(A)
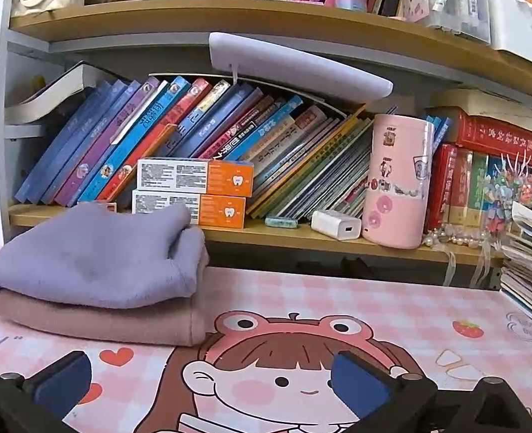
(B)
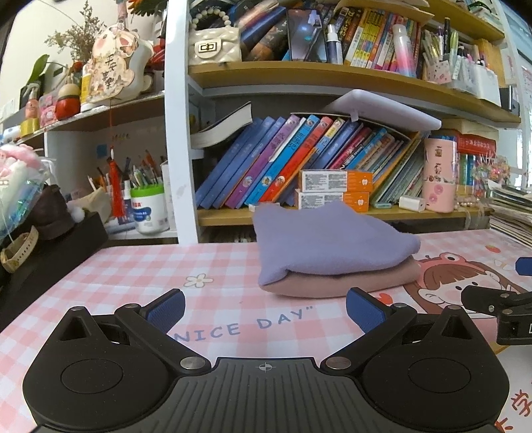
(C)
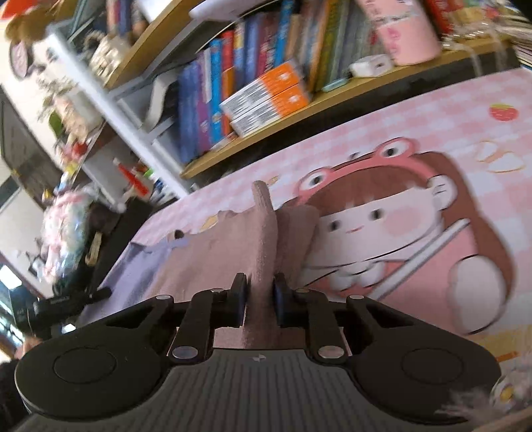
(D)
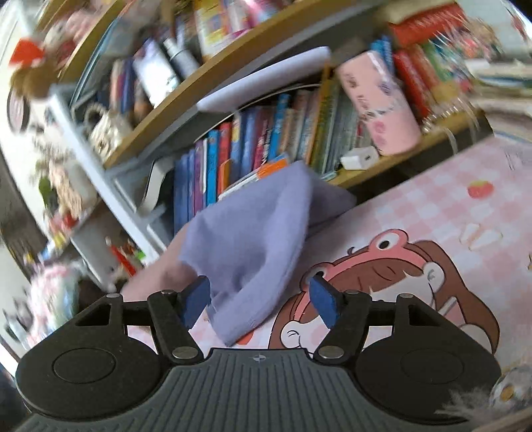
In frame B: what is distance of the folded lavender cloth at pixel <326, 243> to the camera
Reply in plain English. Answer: The depth is 270 millimetres.
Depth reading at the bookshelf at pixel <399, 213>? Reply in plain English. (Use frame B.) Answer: Estimated at 464 millimetres.
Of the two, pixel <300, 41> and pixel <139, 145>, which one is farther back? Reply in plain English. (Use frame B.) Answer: That's pixel <139, 145>.
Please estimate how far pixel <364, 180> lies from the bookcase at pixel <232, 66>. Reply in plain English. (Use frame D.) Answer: I get 311 millimetres.
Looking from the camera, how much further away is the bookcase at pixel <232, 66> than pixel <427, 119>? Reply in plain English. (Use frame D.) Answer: Looks like 59 millimetres.
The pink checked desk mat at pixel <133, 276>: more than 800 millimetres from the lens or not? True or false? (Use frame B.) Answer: False
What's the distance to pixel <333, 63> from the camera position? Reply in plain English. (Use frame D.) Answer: It's 350 millimetres away.
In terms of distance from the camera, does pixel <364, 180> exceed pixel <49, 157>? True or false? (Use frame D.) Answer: False
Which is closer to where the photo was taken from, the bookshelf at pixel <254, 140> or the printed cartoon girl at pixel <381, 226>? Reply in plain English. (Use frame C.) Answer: That's the printed cartoon girl.
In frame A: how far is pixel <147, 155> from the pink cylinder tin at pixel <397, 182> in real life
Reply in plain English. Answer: That's roughly 326 millimetres.
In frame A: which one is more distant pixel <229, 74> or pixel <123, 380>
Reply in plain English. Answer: Pixel <229, 74> is deeper.
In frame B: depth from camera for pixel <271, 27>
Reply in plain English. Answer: It's 399 millimetres away.
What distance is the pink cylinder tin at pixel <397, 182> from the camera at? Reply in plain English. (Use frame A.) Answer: 439 millimetres, roughly.
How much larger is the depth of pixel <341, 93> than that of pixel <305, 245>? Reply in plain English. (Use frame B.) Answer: Looks like 219 millimetres.
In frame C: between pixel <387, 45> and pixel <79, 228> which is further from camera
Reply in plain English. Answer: Pixel <79, 228> is more distant.
